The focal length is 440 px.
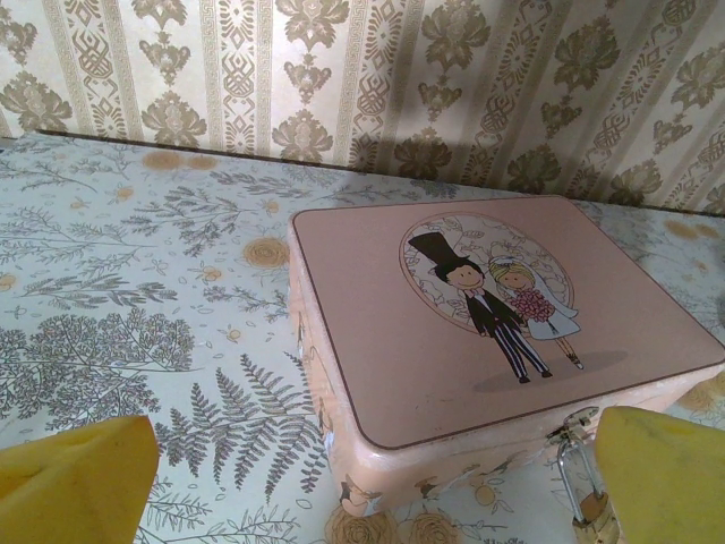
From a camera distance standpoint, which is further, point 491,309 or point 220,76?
point 220,76

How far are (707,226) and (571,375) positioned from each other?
474 mm

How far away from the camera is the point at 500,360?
0.780 ft

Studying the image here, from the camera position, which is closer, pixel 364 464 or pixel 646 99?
pixel 364 464

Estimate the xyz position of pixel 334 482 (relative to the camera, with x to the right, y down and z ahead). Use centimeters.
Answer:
(-1.9, 12.4, 26.0)

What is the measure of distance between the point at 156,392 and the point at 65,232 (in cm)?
18.7

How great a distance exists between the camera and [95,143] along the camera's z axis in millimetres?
475

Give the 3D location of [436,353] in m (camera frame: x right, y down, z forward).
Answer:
(0.037, 0.043, 0.235)

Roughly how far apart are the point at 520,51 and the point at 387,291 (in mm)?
336

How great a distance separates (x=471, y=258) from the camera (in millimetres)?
296

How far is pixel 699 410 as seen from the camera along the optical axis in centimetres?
34.3

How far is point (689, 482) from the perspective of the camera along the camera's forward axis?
68mm

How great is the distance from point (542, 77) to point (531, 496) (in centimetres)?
40.8

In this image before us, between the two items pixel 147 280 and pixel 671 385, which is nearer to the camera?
pixel 671 385

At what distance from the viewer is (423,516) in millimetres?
254

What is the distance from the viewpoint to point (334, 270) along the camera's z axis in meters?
0.267

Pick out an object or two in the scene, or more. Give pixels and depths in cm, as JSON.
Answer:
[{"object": "pink box", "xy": [487, 319], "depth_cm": 25.8}, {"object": "brass padlock", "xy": [589, 508], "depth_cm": 25.0}]

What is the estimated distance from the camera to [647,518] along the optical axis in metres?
0.078
